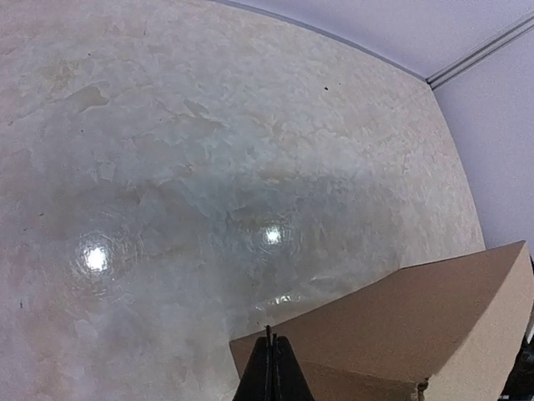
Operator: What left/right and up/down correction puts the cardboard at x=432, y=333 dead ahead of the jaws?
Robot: right: 8.8cm and down: 3.5cm
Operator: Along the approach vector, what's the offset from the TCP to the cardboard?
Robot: about 2.4cm
